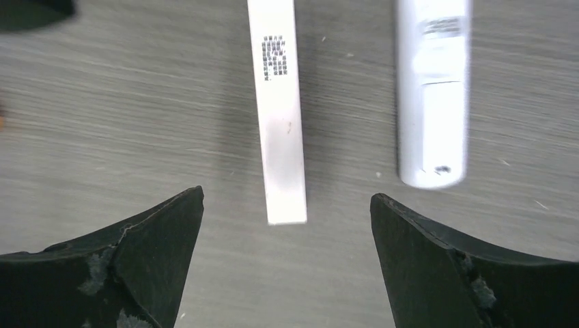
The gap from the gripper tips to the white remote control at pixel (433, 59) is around 5.3 in.
